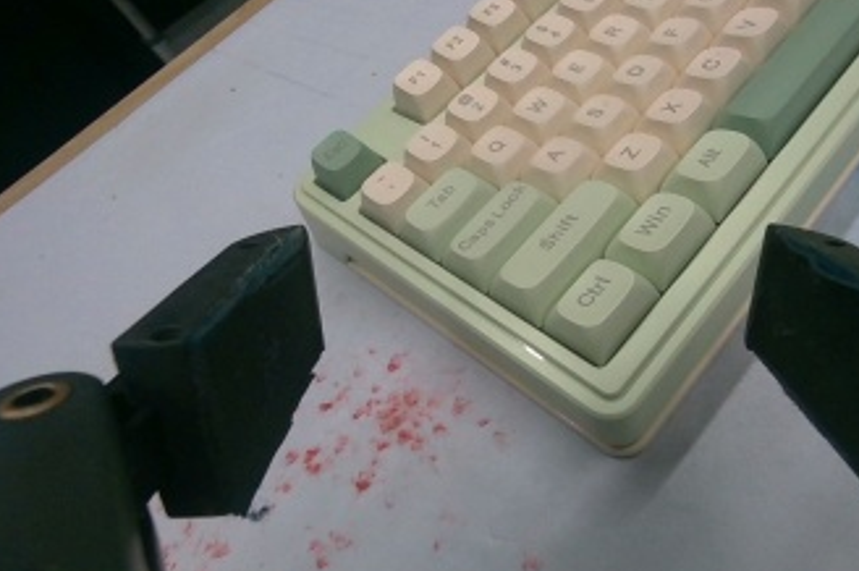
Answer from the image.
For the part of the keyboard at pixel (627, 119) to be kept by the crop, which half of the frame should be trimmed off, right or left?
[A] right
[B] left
[B] left
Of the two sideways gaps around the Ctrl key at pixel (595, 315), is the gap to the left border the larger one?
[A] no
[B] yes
[B] yes
